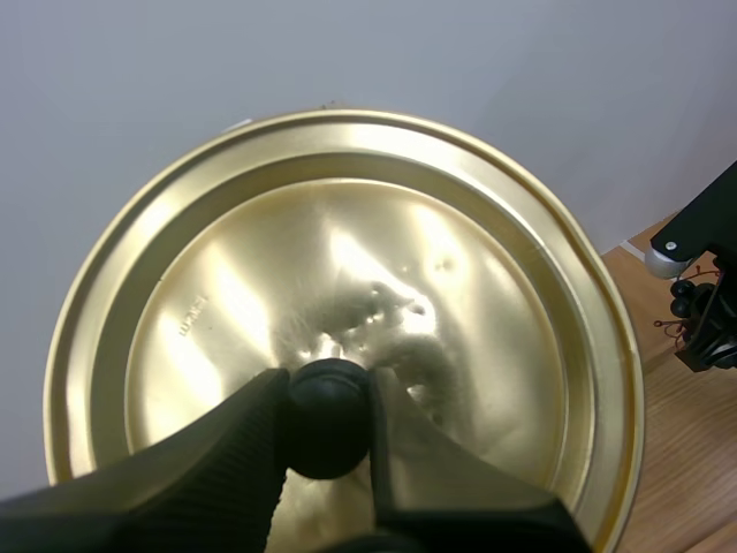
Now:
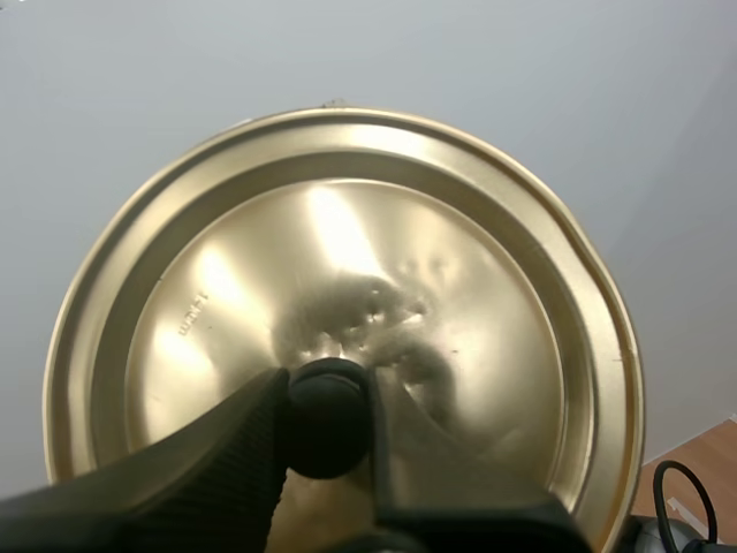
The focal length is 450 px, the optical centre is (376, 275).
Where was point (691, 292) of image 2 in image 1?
[621, 94]
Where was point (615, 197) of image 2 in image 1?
out of view
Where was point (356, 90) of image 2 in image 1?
out of view
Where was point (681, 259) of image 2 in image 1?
[622, 45]
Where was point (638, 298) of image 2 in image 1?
[563, 98]
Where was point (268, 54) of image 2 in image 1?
out of view
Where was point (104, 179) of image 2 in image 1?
out of view
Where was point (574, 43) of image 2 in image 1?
out of view
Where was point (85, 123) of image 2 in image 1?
out of view
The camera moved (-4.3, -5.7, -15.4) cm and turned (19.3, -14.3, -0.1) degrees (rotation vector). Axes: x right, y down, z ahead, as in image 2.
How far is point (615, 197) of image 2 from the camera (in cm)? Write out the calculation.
Match in image 1: out of view, so can't triangulate
Depth by eye ≈ 49.8 cm
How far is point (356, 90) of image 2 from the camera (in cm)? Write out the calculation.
Match in image 1: out of view, so can't triangulate
Depth by eye ≈ 38.3 cm
